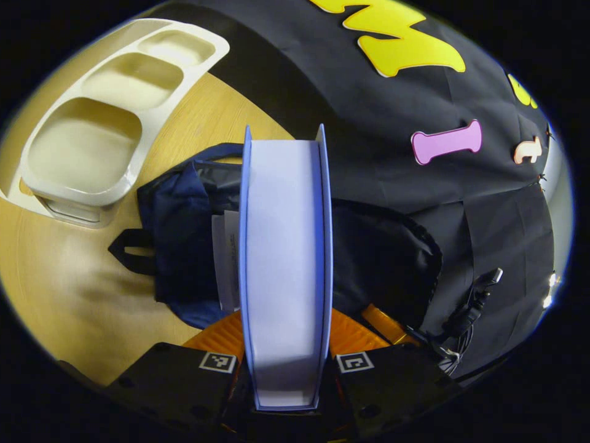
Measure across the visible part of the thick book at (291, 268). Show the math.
Real span ≈ 4.4 cm
Endpoints: (239, 268), (332, 268)
Span in pixels = 332 − 239 = 93 px
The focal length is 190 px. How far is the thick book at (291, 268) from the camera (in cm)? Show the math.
Depth = focal length × real span / span in pixels = 190 × 4.4 / 93 = 9.0 cm
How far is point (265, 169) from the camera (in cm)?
9.9
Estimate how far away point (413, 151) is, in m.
0.49
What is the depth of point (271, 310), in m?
0.09
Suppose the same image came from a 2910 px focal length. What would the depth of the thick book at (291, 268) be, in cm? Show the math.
Depth = focal length × real span / span in pixels = 2910 × 4.4 / 93 = 137.7 cm
